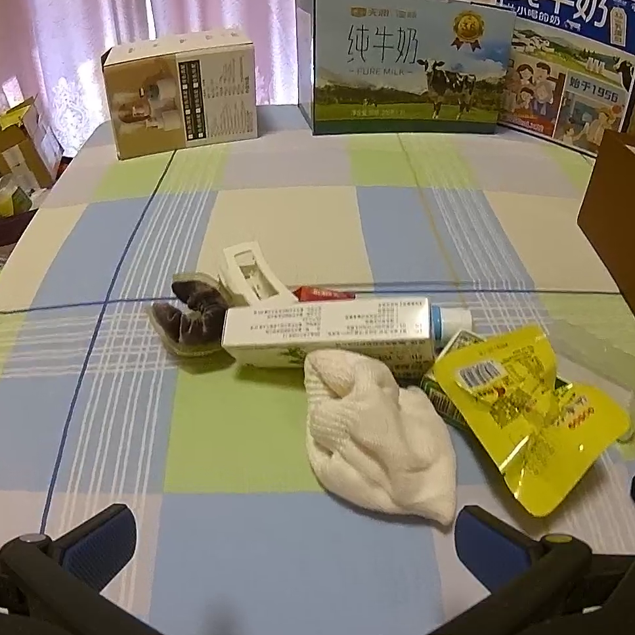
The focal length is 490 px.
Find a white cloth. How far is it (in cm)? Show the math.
Location: (380, 450)
Edges: (378, 361), (382, 511)
Apparent span = √((382 - 378)² + (511 - 361)²) = 150 px
Physical span ≈ 7.9 cm
Distance = focal length · physical span / apparent span = 490 · 7.9 / 150 = 25.8 cm
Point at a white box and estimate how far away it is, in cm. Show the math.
Location: (387, 329)
Edges: (222, 338), (433, 338)
Apparent span = 433 - 222 = 211 px
Physical span ≈ 12.5 cm
Distance = focal length · physical span / apparent span = 490 · 12.5 / 211 = 29.0 cm
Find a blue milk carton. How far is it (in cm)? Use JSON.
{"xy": [387, 60], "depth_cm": 50.6}
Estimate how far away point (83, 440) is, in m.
0.294
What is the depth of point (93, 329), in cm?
35.9
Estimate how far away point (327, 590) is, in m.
0.234
